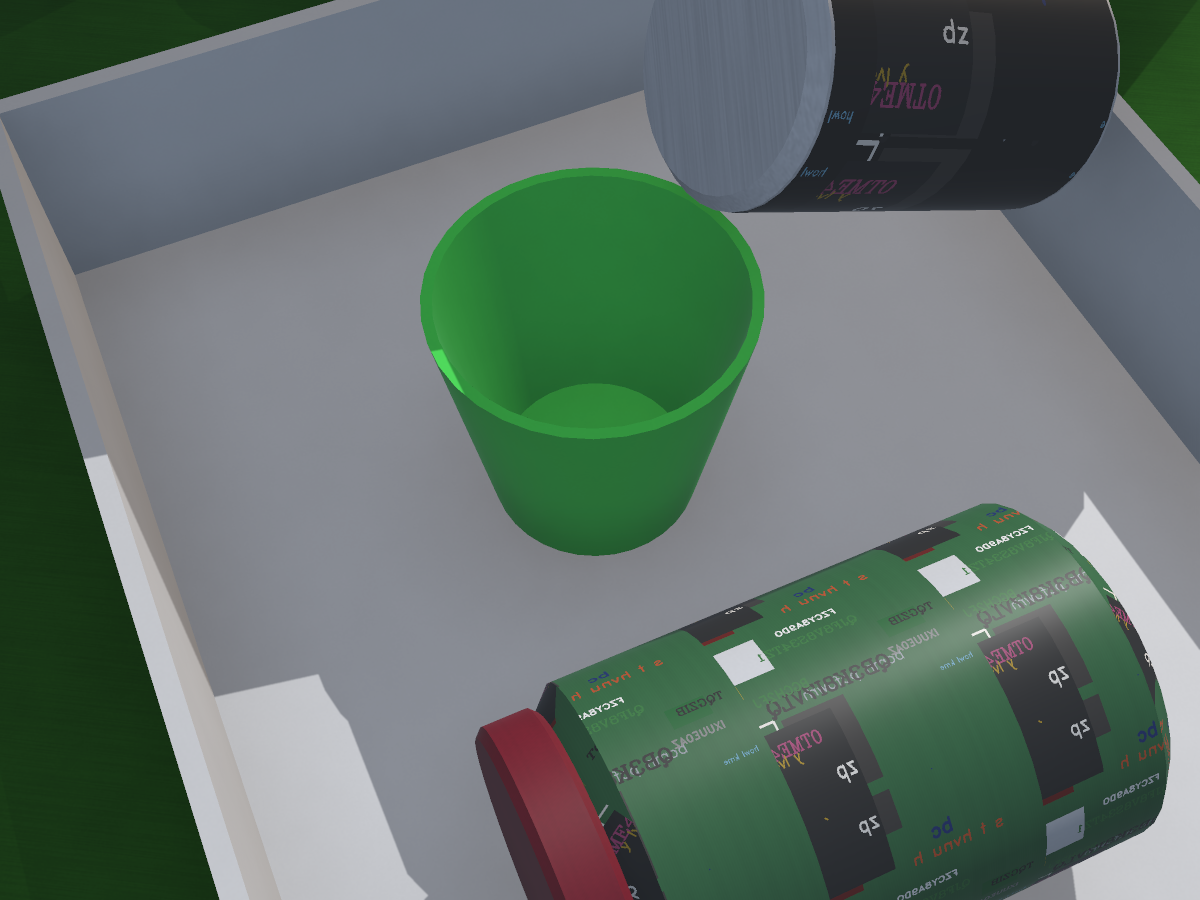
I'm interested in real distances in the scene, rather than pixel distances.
[request] The point at (691,777) and the point at (986,84): distance?
[reply] 18.8 centimeters
[request] The point at (278,145) and the cup at (592,348): distance?
[reply] 12.6 centimeters
[request] The point at (270,11) and the point at (951,287): distance?
[reply] 27.2 centimeters
[request] The point at (38,369) and the point at (508,7): distance?
[reply] 18.7 centimeters
[request] How far into the scene is the cup at (592,348), counting from the camera?
[reply] 44.6 centimeters
[request] Give me the range from the camera to the point at (38,369).
[reply] 46.9 centimeters
[request] Estimate how far from the lens the point at (278,145) is.
[reply] 47.9 centimeters
